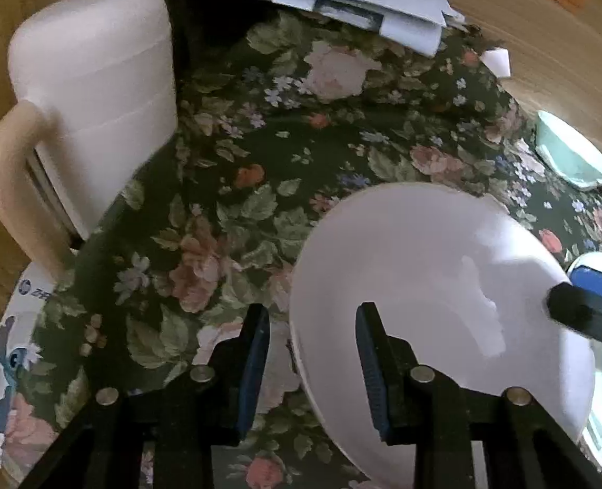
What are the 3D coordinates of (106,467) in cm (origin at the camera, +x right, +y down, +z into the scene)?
(-4.0, 4.6, 4.5)

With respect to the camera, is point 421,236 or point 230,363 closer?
point 230,363

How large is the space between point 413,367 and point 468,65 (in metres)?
0.28

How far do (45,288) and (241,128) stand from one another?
0.625 ft

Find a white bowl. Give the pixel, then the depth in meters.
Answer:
(446,291), 0.156 meters

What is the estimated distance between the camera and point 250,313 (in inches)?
4.13

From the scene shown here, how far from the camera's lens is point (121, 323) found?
136 millimetres

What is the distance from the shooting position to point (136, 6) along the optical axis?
0.298 feet

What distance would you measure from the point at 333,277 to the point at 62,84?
135 mm

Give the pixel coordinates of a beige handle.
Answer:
(11, 170)

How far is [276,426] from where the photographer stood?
0.13 metres

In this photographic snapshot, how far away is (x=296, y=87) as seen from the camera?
9.40 inches

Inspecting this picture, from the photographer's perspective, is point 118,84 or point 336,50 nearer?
point 118,84

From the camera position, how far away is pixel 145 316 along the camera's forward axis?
15.4cm

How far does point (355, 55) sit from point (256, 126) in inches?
3.94

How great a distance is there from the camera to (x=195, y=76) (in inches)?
8.78

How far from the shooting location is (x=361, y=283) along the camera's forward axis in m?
0.14

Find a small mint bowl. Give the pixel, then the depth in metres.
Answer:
[572,150], 0.270 metres

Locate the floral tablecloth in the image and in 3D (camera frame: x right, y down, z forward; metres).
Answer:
(262, 154), at (-0.030, -0.069, 0.240)

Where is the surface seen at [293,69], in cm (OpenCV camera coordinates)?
(-0.7, -13.6, 22.6)

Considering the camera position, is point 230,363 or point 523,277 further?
point 523,277
